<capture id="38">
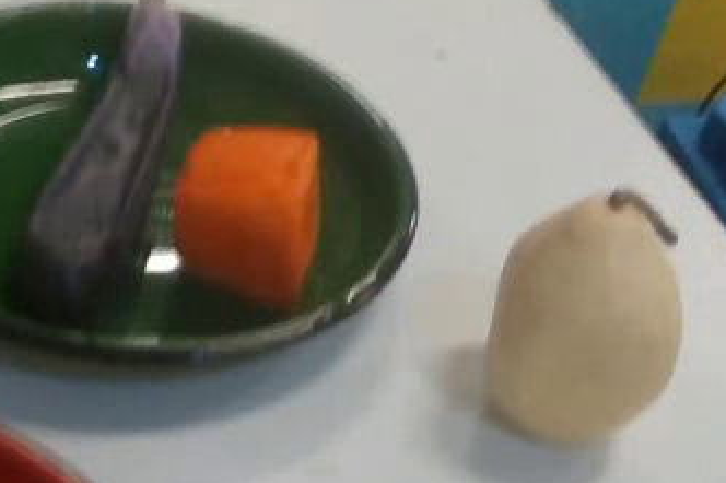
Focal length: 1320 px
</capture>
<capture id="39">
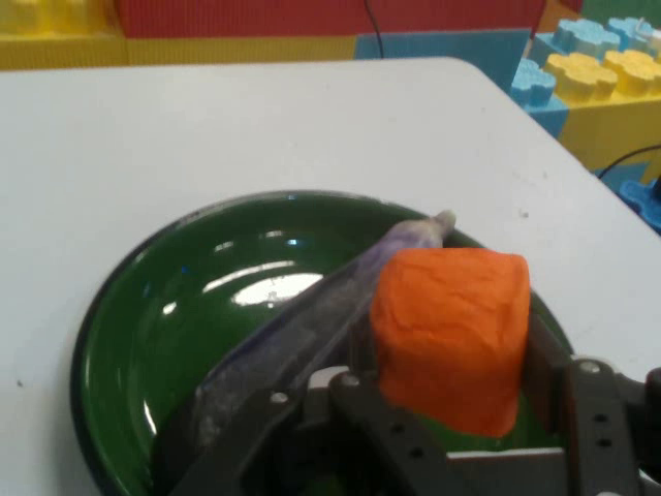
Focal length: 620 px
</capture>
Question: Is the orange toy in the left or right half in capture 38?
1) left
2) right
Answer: 1)

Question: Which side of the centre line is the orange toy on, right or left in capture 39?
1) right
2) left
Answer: 1)

